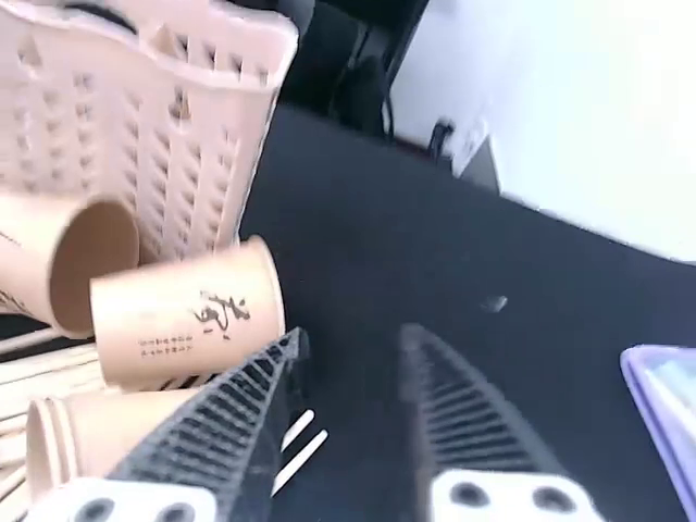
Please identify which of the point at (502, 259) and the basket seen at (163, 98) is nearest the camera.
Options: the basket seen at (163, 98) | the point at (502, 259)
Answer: the basket seen at (163, 98)
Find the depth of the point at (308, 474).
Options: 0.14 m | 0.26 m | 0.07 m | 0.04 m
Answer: 0.26 m
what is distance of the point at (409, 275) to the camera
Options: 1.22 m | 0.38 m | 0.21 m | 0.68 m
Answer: 0.38 m
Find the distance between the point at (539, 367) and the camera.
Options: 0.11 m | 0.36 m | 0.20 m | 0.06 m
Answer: 0.36 m
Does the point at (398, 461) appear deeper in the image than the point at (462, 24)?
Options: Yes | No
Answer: No
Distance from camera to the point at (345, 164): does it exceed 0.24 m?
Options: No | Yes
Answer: Yes
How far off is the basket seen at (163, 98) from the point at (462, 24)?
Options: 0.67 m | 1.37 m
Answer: 1.37 m
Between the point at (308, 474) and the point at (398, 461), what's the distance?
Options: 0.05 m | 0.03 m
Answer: 0.05 m
